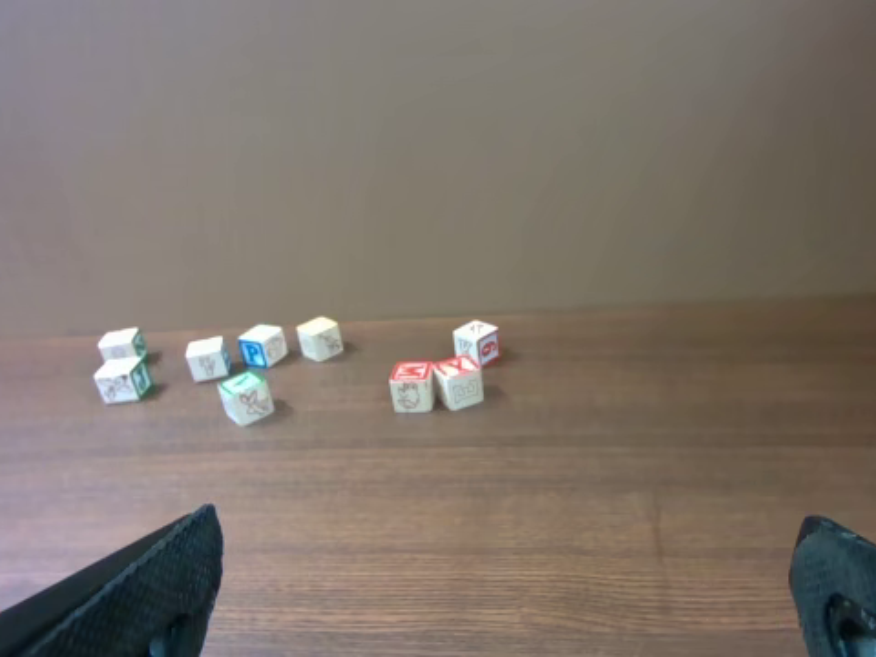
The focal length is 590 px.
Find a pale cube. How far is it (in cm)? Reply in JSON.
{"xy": [247, 400], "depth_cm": 46.7}
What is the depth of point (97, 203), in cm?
60.0
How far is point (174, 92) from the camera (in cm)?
55.1
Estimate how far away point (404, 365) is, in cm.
47.6
